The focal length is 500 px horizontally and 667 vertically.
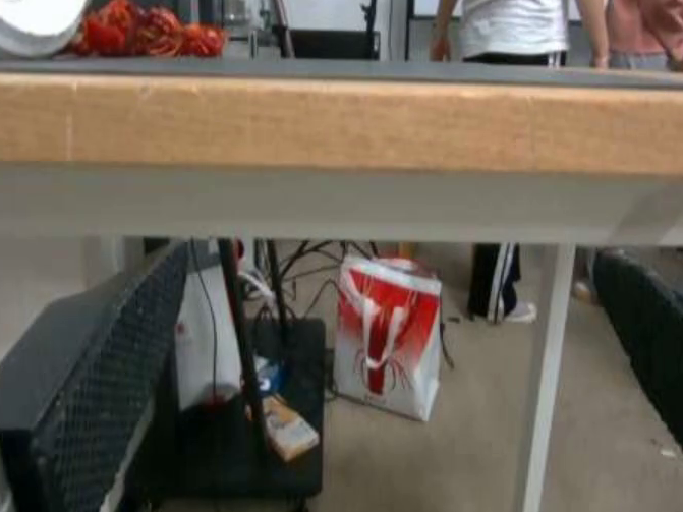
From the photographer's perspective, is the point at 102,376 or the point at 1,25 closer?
the point at 102,376

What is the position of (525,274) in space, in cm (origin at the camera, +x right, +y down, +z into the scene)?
(83.5, 6.3, 223.4)

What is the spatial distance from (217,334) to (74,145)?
3.420ft

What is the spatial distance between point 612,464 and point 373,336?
25.69 inches

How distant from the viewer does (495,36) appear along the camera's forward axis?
1604 millimetres

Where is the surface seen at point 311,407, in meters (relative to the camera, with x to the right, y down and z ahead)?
(-0.075, 0.292, 1.281)

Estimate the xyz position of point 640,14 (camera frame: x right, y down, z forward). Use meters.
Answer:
(1.072, -0.648, 1.727)

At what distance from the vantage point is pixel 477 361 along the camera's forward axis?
1670 millimetres

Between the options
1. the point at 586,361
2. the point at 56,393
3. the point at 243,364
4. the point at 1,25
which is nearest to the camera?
the point at 56,393

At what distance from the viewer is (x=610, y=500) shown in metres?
1.15

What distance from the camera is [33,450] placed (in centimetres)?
6.6

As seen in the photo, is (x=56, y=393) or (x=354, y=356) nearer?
(x=56, y=393)

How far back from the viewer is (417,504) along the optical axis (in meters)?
1.14

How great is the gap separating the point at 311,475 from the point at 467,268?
1.46 m

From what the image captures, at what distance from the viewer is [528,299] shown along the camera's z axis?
1997 mm

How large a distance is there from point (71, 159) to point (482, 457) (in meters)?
1.27

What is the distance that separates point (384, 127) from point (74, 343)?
108 mm

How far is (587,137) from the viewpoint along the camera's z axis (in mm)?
161

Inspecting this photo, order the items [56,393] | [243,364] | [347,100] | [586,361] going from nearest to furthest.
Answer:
[56,393] → [347,100] → [243,364] → [586,361]

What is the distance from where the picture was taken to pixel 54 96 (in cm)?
16.1

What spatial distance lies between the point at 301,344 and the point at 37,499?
147.7 centimetres

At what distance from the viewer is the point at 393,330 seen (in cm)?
134.0

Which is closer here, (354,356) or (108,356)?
(108,356)
